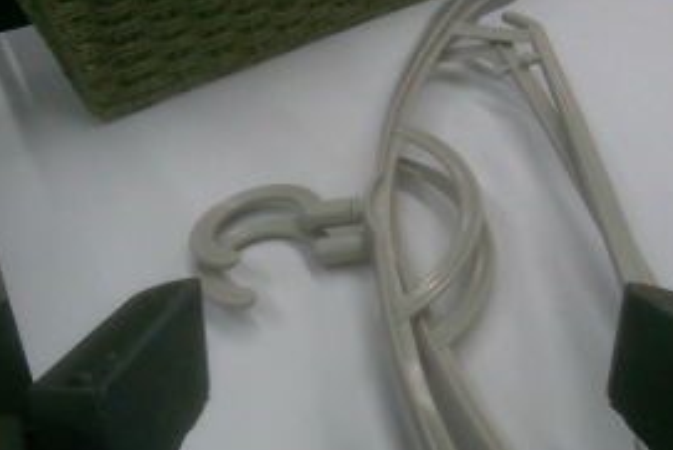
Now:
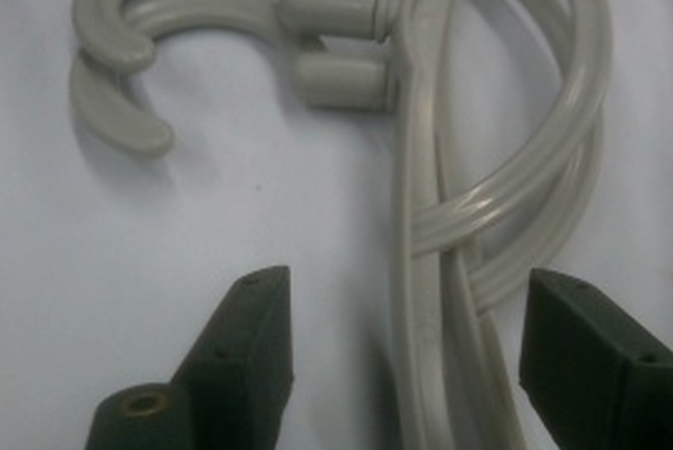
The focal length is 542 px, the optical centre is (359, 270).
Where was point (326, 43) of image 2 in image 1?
[329, 232]
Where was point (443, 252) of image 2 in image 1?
[411, 318]
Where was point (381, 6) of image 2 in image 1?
[353, 206]
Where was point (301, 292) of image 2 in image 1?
[340, 365]
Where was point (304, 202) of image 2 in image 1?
[333, 318]
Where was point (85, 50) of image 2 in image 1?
[199, 263]
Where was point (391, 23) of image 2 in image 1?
[361, 214]
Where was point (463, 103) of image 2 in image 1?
[414, 246]
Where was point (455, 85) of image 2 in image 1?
[408, 238]
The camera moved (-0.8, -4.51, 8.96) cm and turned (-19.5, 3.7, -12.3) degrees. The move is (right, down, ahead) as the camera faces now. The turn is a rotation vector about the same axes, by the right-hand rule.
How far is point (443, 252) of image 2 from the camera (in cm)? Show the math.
Match in image 1: (411, 318)
Lens distortion: small
With the camera's turn undone = (411, 318) rotated by (19.5, -3.7, 12.3) degrees = (385, 139)
Shift in y = 139 - 252 = -113 px
Pixels from centre = 139 - 270 = -131 px
Depth = (focal length * move down - pixels from centre * move ahead) / shift = (542 * (-4.51) - (-131) * 8.96) / (-113) = (-2444.42 - (-1173.76)) / (-113) = -1270.66 / (-113) = 11.2 cm
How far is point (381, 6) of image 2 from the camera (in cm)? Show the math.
Match in image 1: (353, 206)
Lens distortion: small
With the camera's turn undone = (353, 206) rotated by (19.5, -3.7, 12.3) degrees = (352, 0)
Shift in x = 352 - 381 = -29 px
Pixels from centre = 352 - 359 = -7 px
Depth = (focal length * move right - pixels from centre * move ahead) / shift = (542 * (-0.8) - (-7) * 8.96) / (-29) = (-433.6 - (-62.72)) / (-29) = -370.88 / (-29) = 12.8 cm
